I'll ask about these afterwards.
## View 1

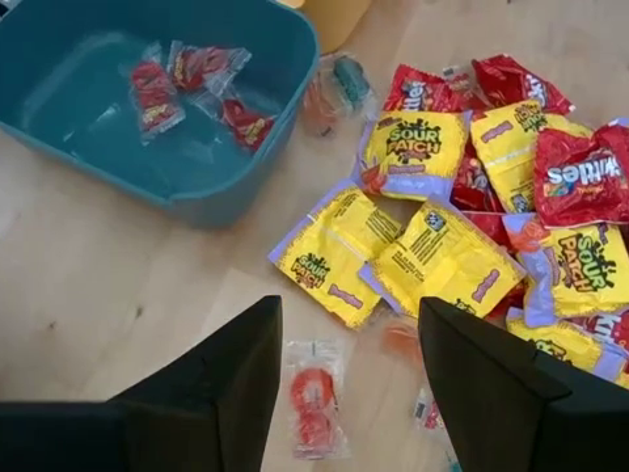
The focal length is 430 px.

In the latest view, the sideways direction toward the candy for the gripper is right.
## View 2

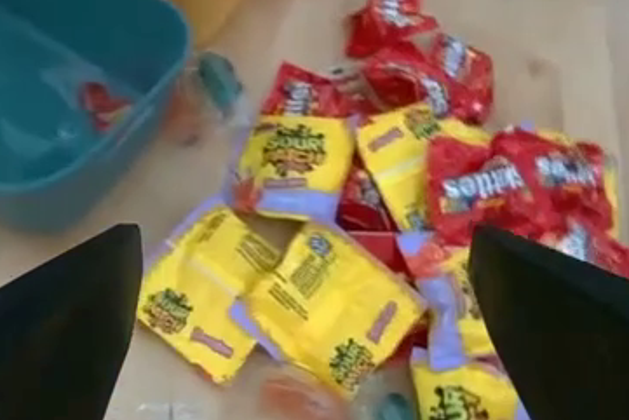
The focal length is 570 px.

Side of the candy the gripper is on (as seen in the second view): right
